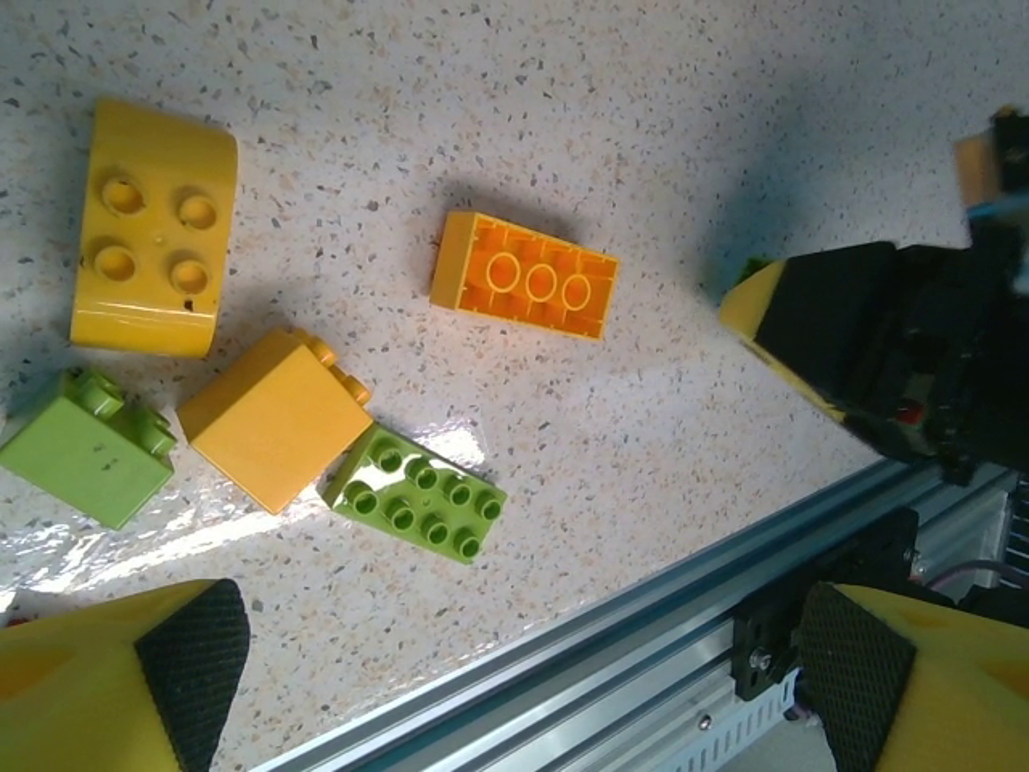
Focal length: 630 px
Question: From this vantage point, how far off is the yellow studded plastic brick located at x=163, y=169? Measure in metres. Roughly is fine.
Answer: 0.15

Question: Give an estimate of the overall length of the yellow studded plastic brick located at x=163, y=169. Measure in metres. Roughly is fine.
Answer: 0.06

Question: Using depth, how far is the yellow studded plastic brick located at x=163, y=169 from the green brick located at x=84, y=446? Measure in metres. Roughly is fine.
Answer: 0.07

